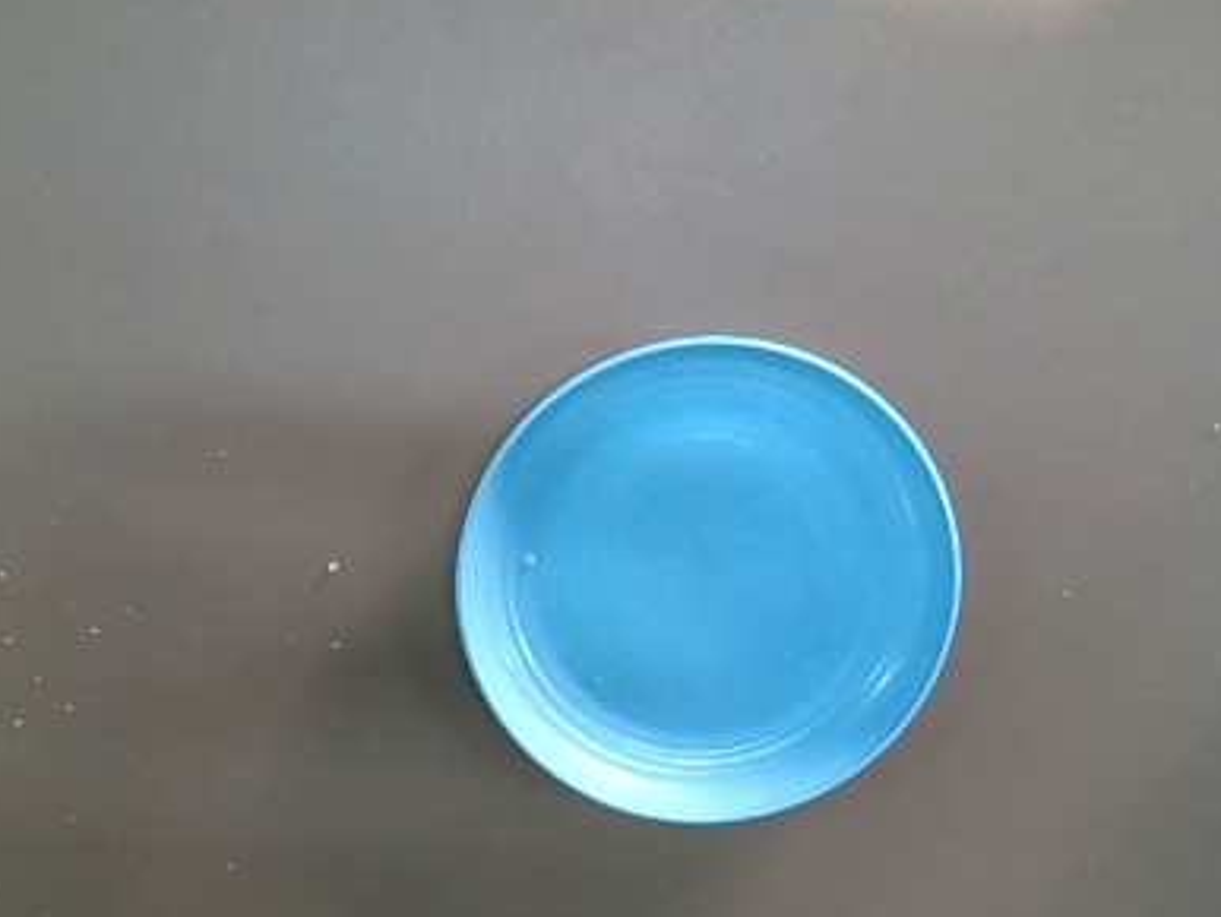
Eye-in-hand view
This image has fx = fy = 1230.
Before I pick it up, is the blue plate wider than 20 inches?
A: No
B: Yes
A
